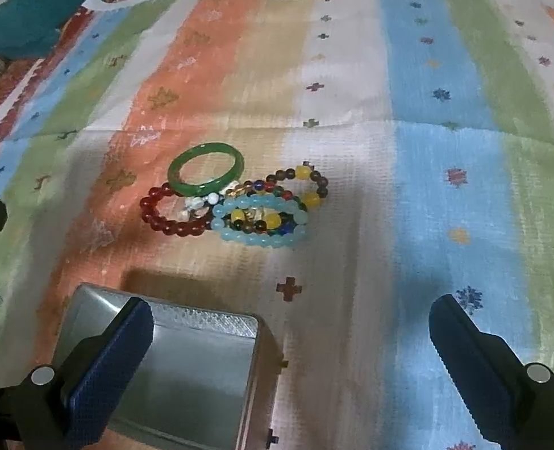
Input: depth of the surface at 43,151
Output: Its depth is about 15.8 in.
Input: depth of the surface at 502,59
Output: Its depth is about 14.0 in.
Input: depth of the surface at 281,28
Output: Its depth is about 17.4 in.
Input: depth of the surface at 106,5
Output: Its depth is about 24.7 in.
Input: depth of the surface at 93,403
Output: Its depth is about 2.8 in.
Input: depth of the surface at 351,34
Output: Its depth is about 16.2 in.
